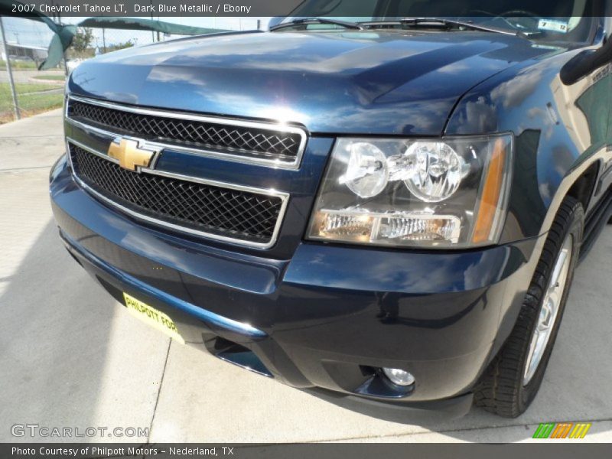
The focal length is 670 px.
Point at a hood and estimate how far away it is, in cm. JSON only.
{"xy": [310, 76], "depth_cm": 189.5}
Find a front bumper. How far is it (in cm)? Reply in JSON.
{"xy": [314, 302], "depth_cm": 181.0}
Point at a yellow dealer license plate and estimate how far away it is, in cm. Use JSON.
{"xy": [152, 317], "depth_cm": 225.3}
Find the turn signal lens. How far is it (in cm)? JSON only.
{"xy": [490, 196], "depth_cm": 178.8}
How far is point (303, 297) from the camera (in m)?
1.819
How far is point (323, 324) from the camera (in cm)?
182.9
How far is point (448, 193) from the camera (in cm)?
180.4
